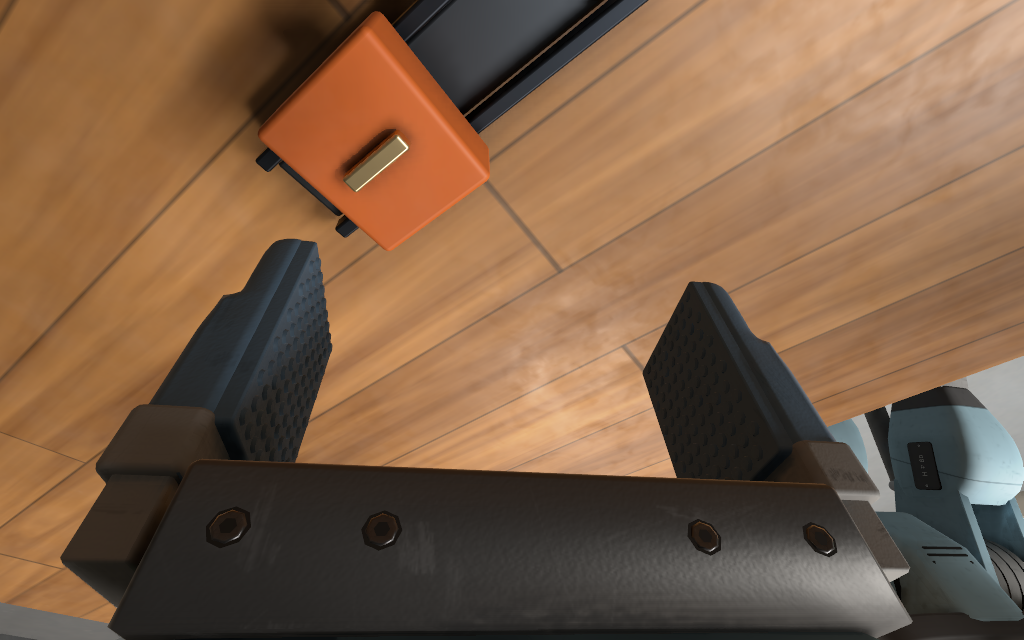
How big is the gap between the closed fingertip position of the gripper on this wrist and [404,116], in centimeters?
14.6

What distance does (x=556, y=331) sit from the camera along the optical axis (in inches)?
16.85

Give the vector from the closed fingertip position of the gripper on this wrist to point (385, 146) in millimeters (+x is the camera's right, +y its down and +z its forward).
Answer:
(-59, -84, 97)

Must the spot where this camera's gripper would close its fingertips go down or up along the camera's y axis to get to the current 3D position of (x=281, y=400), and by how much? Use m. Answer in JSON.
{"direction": "down", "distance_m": 0.017}

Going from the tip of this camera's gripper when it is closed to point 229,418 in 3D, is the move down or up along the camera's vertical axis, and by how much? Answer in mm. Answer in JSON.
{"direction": "down", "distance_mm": 17}

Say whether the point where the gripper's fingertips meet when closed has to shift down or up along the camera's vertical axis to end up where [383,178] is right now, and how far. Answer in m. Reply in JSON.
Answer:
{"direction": "up", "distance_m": 0.074}

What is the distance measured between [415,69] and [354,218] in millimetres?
84

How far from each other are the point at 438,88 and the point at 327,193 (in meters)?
0.081

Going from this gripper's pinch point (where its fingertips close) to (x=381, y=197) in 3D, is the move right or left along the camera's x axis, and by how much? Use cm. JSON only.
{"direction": "left", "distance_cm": 6.9}

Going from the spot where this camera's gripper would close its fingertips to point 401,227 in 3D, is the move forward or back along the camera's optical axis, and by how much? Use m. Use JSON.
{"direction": "forward", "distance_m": 0.137}

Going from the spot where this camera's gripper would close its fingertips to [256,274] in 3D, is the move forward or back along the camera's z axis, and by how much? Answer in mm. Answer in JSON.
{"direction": "back", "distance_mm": 32}

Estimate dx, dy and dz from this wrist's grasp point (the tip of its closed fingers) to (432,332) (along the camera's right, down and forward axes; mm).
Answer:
(-69, 12, 290)

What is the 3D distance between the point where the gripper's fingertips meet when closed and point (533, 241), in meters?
0.239

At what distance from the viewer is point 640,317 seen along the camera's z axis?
422 millimetres

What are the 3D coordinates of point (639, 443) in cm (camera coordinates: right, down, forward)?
(15.3, 14.8, 56.1)

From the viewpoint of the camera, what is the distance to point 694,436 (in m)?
0.117

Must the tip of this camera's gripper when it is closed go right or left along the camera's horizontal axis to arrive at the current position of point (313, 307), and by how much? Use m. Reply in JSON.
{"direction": "left", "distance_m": 0.045}

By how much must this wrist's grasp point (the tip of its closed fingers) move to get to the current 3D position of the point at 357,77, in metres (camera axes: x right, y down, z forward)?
(-0.068, -0.110, 0.083)

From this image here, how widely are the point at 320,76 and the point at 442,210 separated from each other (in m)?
0.085

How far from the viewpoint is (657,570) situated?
2.36 inches
